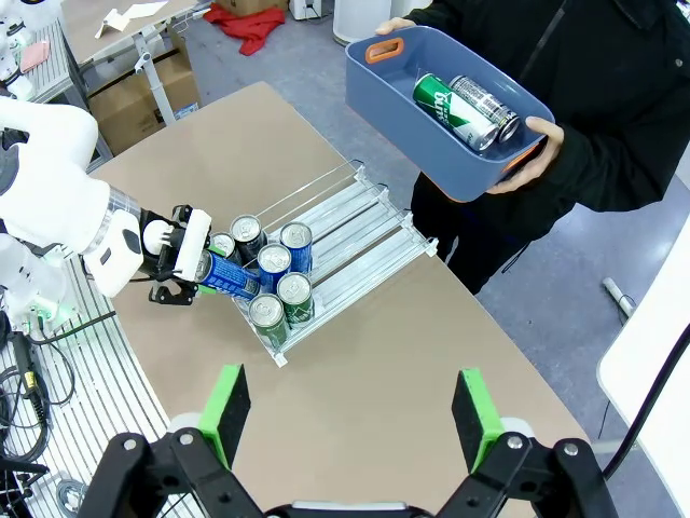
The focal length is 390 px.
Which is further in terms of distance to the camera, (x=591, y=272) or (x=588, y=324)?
(x=591, y=272)

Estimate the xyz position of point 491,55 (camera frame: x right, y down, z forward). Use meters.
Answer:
(0.254, -0.368, 0.563)

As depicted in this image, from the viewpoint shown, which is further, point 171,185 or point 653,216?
point 653,216

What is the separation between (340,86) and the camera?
222.8 cm

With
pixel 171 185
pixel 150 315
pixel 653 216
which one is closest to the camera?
pixel 150 315

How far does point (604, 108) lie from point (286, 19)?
9.300 ft

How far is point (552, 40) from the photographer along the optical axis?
46.4 cm

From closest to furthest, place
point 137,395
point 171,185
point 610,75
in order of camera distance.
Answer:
point 610,75 → point 137,395 → point 171,185

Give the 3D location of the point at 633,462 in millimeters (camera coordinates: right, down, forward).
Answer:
(1434, 951, 1353)

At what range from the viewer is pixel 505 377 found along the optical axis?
0.660 m

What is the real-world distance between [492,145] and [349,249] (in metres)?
0.347

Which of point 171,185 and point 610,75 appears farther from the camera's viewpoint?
point 171,185

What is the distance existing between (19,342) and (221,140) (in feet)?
2.383

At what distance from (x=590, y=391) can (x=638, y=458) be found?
1.618ft

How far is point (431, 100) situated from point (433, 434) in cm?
53.8

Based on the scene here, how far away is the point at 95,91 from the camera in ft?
5.347

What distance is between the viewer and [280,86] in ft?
7.222

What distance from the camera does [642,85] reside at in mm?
405

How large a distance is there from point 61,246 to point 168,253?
76.5 cm

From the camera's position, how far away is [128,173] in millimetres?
828

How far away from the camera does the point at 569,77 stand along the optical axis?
0.476 meters

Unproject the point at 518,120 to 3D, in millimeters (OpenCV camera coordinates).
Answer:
(259, -221, 506)

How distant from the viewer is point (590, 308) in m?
1.722
